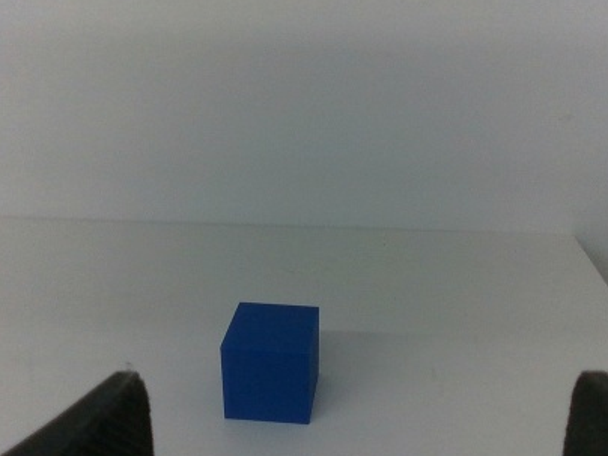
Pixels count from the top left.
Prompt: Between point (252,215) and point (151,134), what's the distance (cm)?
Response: Straight line: 12.1 cm.

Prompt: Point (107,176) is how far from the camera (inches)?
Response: Depth: 25.7 in.

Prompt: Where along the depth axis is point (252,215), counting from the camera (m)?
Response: Approximately 0.661 m.

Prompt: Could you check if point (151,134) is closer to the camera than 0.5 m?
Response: No

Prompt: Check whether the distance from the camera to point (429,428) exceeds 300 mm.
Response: Yes

